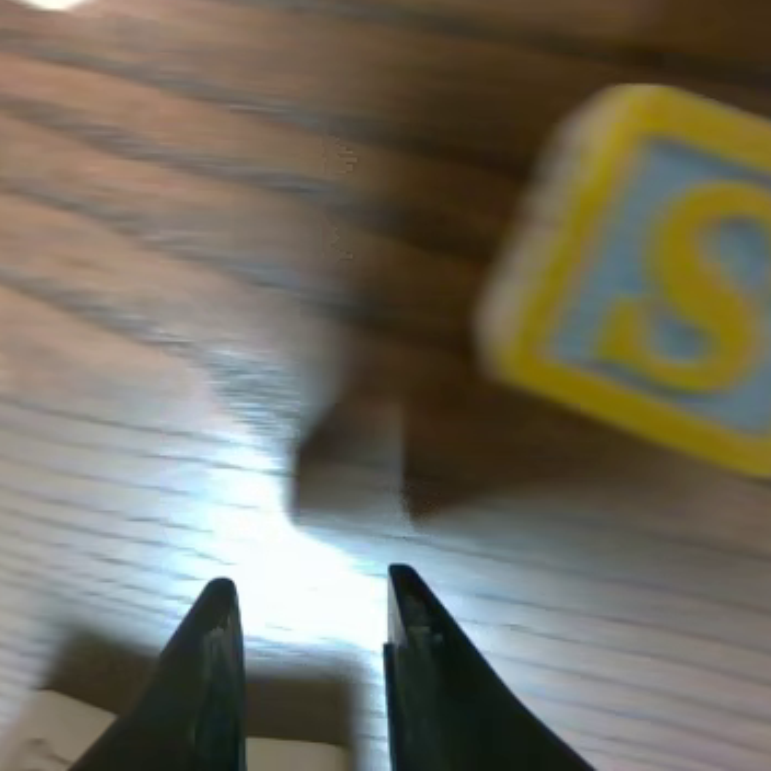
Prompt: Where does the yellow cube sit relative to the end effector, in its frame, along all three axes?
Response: 0.040 metres to the right; 0.054 metres up; 0.008 metres back.

